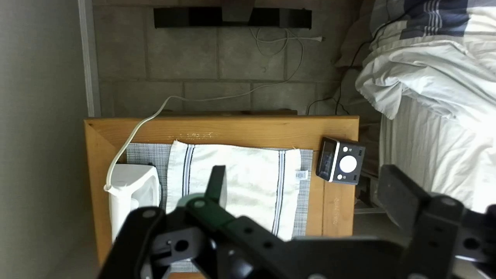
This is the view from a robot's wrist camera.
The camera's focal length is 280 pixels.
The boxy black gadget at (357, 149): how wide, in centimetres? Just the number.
10.0
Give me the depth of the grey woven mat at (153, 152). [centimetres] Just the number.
66.8
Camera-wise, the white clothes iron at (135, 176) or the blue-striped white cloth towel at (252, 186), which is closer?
white clothes iron
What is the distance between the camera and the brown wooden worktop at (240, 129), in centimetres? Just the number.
67.4
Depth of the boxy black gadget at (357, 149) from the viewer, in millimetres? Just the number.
643
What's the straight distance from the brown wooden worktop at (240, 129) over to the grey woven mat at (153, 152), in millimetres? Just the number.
212
